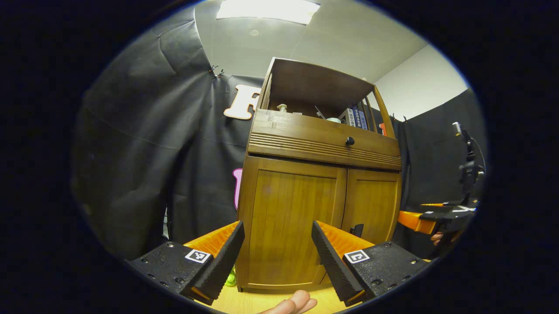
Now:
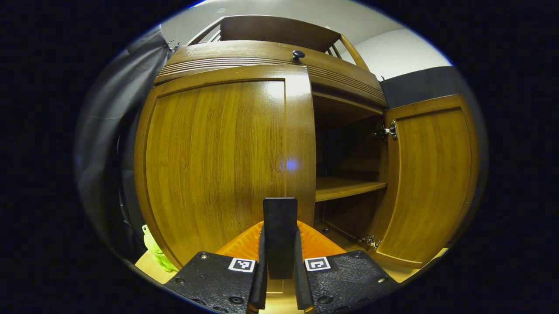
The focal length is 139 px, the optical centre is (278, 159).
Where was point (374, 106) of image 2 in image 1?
[392, 171]
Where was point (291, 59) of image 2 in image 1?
[344, 144]
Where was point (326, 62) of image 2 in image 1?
[365, 140]
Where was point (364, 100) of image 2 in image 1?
[385, 169]
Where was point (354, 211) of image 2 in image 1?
hidden
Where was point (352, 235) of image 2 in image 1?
hidden
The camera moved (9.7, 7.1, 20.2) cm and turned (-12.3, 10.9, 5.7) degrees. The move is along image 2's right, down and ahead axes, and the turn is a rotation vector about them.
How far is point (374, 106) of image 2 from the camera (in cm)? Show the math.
Same point in image 1: (392, 171)
Lens distortion: too large to triangulate
Estimated depth ≈ 26.7 cm
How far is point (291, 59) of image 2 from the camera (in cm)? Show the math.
Same point in image 1: (344, 144)
Lens distortion: too large to triangulate
Estimated depth ≈ 21.3 cm
